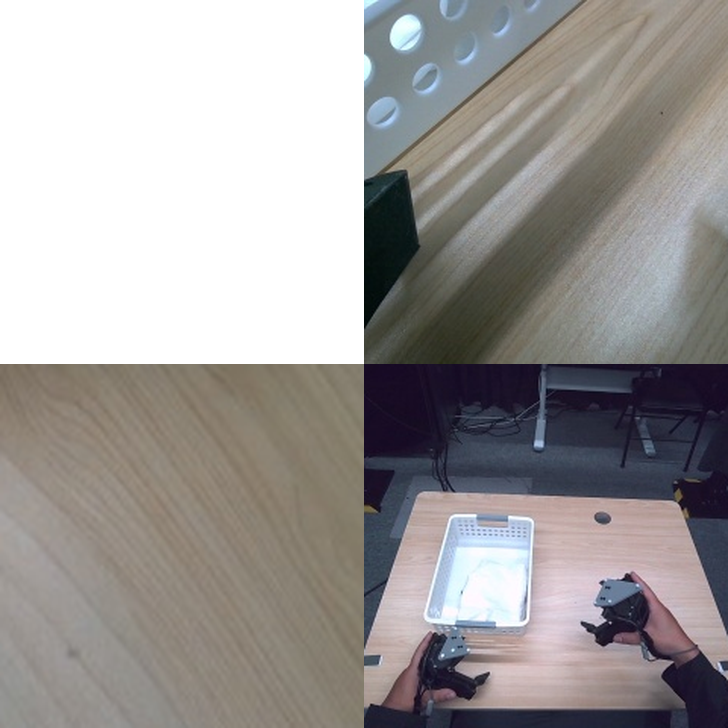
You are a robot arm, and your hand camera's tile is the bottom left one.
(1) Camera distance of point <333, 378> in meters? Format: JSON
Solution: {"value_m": 0.338}
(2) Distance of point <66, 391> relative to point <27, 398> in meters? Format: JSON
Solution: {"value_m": 0.017}
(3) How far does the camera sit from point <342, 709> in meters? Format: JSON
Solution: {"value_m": 0.254}
